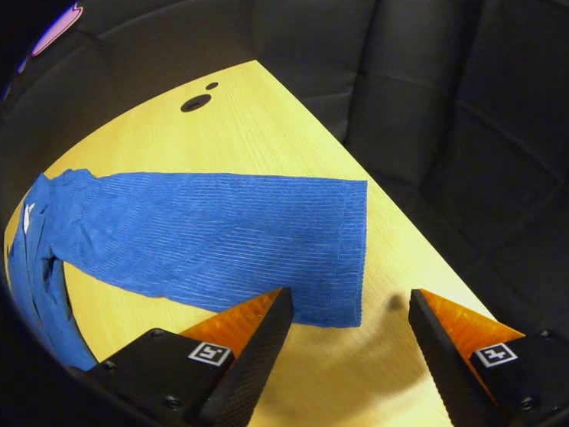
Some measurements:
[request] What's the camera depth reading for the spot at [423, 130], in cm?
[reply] about 52.3 cm
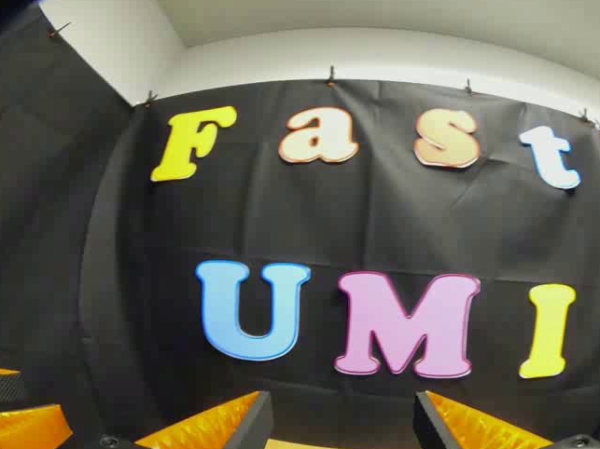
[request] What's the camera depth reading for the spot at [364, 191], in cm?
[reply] about 83.7 cm
